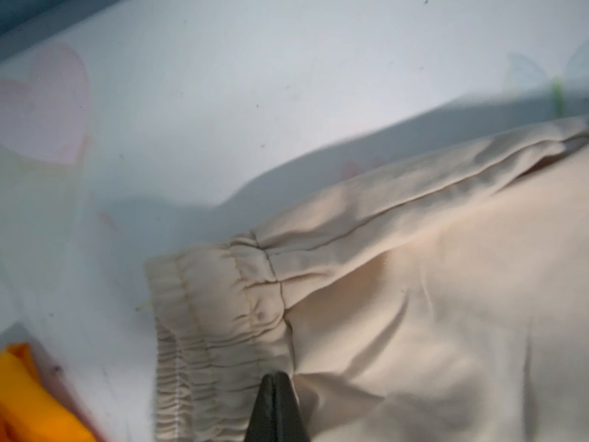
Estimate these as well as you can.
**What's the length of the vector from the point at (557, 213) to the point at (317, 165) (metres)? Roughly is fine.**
0.11

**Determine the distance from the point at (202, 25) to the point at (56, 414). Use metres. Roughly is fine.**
0.18

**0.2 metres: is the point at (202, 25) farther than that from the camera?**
no

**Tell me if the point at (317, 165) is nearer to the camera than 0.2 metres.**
yes

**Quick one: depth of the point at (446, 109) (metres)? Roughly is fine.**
0.13

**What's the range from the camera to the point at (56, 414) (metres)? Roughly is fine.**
0.10

